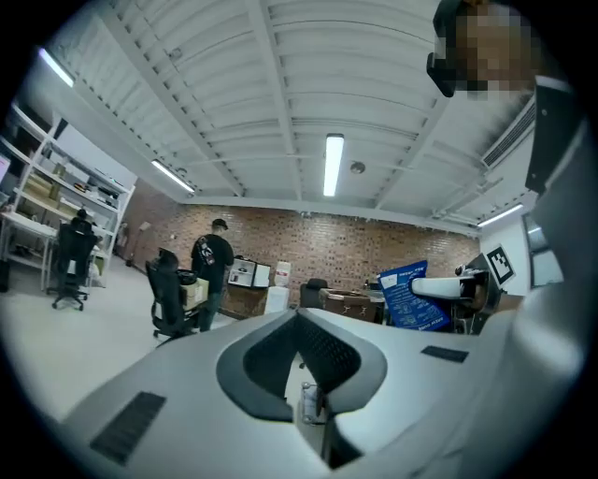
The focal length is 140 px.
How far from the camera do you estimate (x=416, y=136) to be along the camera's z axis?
168.6cm

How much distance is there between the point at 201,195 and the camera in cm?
478.3

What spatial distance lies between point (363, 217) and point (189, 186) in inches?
214.70

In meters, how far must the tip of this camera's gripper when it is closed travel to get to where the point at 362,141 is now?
2.927

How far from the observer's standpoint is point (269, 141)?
8.218 feet

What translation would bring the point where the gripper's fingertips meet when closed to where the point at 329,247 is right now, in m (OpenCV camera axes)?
(0.731, 0.265, 3.565)

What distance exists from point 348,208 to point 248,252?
3.188m

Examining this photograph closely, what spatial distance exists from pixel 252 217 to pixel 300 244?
68.35 inches

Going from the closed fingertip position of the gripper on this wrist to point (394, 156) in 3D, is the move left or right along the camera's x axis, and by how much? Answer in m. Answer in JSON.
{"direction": "right", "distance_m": 1.833}

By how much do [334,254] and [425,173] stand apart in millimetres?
2766

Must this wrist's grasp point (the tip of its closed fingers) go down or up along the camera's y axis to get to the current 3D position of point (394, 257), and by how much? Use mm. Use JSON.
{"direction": "down", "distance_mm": 557}

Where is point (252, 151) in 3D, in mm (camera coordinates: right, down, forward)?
(-1102, -1906, 2790)

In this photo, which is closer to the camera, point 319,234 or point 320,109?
point 320,109

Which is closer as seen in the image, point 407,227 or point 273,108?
point 273,108

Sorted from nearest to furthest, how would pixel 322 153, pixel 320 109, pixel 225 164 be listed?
pixel 320 109 < pixel 322 153 < pixel 225 164

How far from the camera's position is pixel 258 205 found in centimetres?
428.2

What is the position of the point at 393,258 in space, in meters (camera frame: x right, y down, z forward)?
(2.517, 0.634, 3.403)

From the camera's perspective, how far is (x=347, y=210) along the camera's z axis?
12.811 ft

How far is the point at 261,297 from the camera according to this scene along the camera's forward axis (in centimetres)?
344.4

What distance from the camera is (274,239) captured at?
12.801ft

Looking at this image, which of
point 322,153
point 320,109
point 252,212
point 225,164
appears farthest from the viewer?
point 252,212

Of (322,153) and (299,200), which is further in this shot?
(299,200)

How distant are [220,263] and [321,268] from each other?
7.862 ft

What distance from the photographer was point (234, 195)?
4576mm

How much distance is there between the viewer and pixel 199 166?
3.370 m

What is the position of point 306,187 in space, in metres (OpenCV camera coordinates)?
(0.127, -1.390, 3.933)

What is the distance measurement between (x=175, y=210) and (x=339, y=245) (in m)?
6.628
